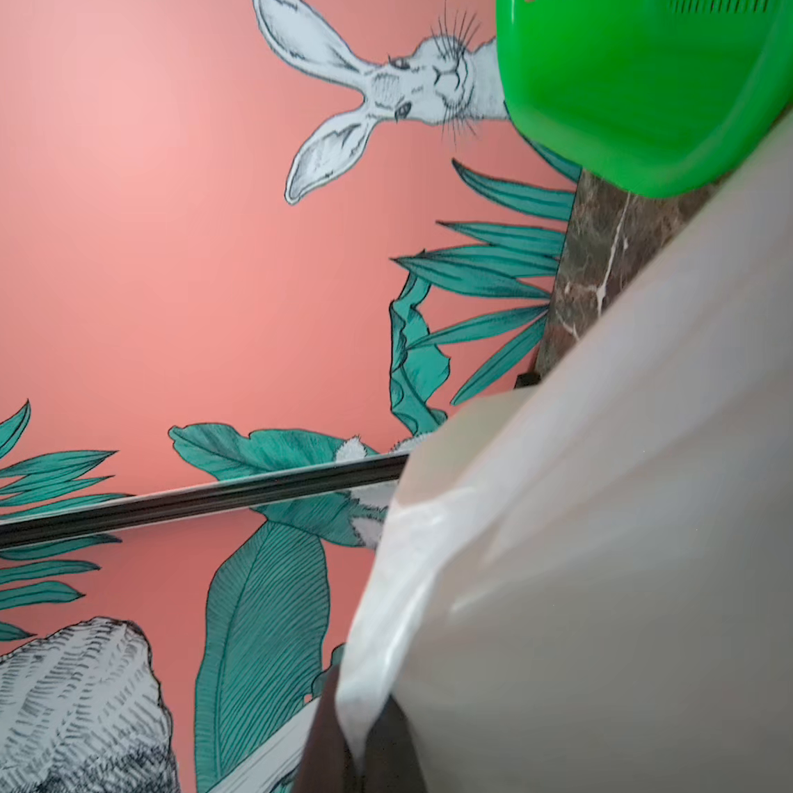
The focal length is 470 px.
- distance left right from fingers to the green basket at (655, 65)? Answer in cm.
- Right 17.9 cm
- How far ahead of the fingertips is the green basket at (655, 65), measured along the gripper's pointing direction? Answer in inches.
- 11.0 in
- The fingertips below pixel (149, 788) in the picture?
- No
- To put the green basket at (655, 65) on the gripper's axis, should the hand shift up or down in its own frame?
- Up
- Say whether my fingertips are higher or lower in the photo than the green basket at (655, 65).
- Lower
